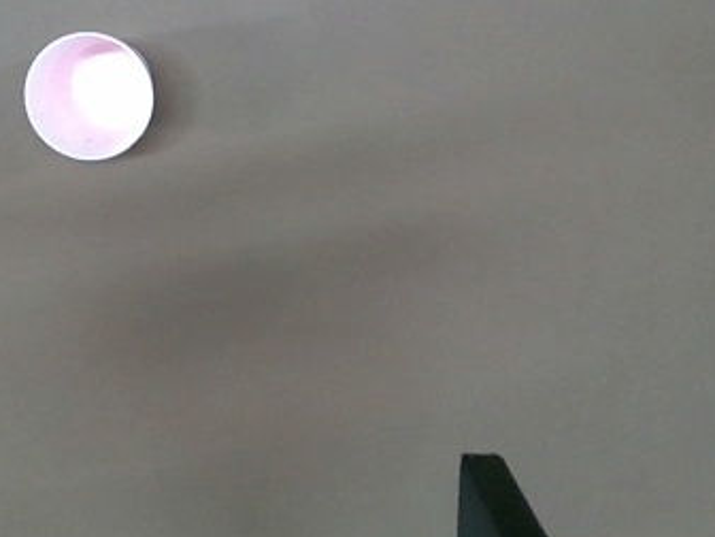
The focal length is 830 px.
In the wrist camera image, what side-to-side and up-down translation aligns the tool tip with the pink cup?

11.5 centimeters to the left and 7.0 centimeters up, then it's aligned.

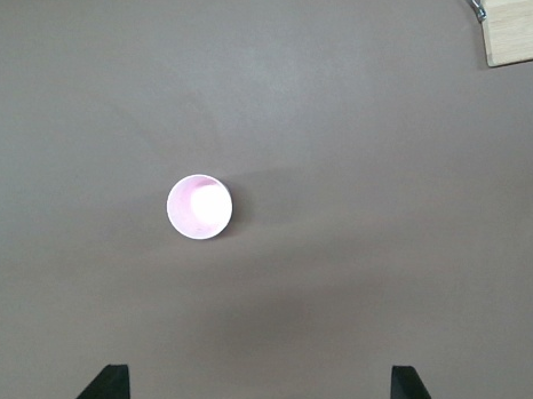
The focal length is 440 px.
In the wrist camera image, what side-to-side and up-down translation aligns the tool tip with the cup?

11.3 centimeters to the left and 2.6 centimeters up, then it's aligned.

